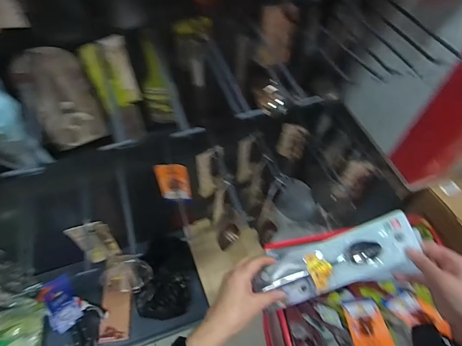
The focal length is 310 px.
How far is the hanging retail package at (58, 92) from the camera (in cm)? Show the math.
Opposite edges: (33, 47), (82, 145)
Real size: about 23.2 cm
Size in pixels = sqrt((82 - 33)^2 + (145 - 47)^2) = 110 px
Distance from the camera = focal length * real size / size in pixels = 310 * 23.2 / 110 = 65.4 cm
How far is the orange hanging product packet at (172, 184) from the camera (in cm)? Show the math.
Opposite edges: (154, 165), (191, 198)
Real size: about 13.8 cm
Size in pixels = sqrt((191 - 154)^2 + (198 - 165)^2) = 50 px
Distance from the camera = focal length * real size / size in pixels = 310 * 13.8 / 50 = 85.6 cm
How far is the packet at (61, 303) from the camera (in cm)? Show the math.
Opposite edges: (49, 281), (70, 328)
Real size: about 20.4 cm
Size in pixels = sqrt((70 - 49)^2 + (328 - 281)^2) = 51 px
Distance from the camera = focal length * real size / size in pixels = 310 * 20.4 / 51 = 124.0 cm
